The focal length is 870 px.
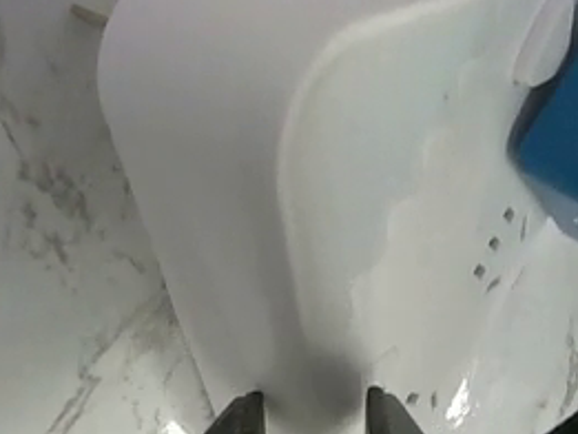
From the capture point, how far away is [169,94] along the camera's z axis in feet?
0.372

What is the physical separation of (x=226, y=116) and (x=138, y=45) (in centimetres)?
1.8

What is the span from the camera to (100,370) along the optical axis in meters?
0.162

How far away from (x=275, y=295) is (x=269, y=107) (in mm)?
31

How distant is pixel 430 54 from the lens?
0.118 m

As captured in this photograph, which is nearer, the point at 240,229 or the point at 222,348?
the point at 240,229

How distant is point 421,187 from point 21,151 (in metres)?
0.062

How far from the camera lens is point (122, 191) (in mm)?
152

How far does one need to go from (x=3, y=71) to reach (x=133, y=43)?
0.99 inches

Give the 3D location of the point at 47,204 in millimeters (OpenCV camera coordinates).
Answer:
(-39, -2, 142)

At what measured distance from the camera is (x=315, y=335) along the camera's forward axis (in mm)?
128

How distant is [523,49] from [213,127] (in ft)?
0.187

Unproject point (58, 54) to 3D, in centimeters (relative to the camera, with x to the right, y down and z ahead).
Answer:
(-3.5, -2.4, 13.5)

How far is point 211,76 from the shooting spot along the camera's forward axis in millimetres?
108

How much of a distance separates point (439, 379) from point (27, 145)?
8.7 cm

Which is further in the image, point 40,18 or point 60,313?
point 60,313

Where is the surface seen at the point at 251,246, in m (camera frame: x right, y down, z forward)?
(-0.005, 0.004, 0.119)

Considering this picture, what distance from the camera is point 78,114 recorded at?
0.140m

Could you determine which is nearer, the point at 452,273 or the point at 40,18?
the point at 40,18

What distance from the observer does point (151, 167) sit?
0.125 metres

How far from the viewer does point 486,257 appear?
16.2cm
